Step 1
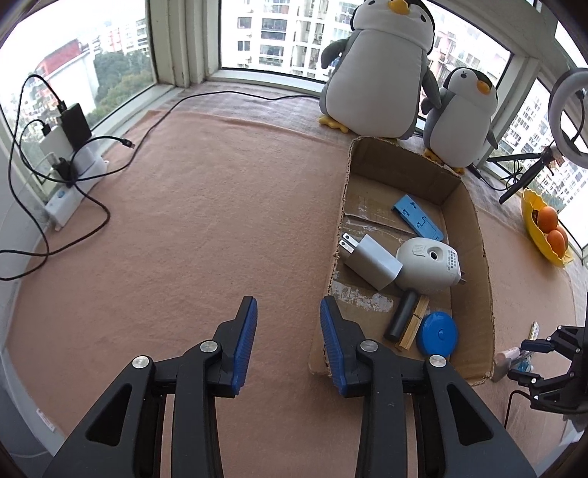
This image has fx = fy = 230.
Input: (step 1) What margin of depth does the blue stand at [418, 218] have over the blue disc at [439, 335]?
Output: 3.2 inches.
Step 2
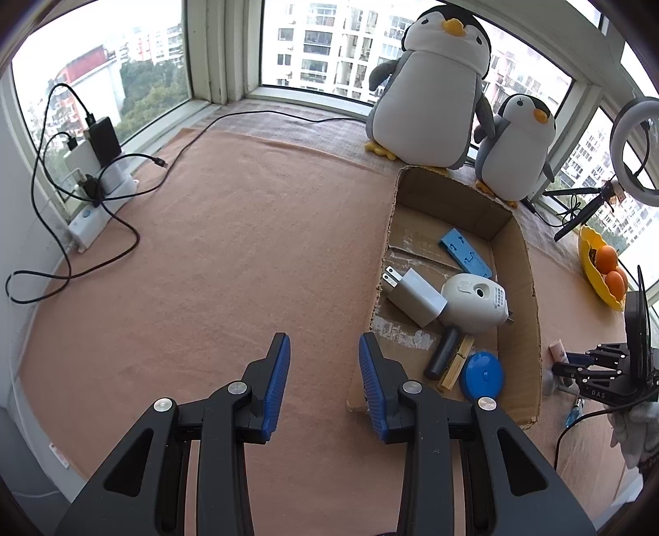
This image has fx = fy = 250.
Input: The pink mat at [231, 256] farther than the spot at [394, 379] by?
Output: 6.3 inches.
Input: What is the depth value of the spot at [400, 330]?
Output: 8.7 inches.
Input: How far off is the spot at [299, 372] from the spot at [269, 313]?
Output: 2.3 inches.
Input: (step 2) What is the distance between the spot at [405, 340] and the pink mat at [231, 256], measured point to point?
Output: 7.4 inches.
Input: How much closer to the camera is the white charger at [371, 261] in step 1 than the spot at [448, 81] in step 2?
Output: 2.1 inches.
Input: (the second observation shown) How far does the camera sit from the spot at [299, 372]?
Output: 7.8 inches.
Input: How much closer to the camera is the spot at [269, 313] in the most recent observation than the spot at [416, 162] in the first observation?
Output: 1.6 inches.
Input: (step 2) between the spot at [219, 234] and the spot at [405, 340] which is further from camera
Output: The spot at [219, 234].
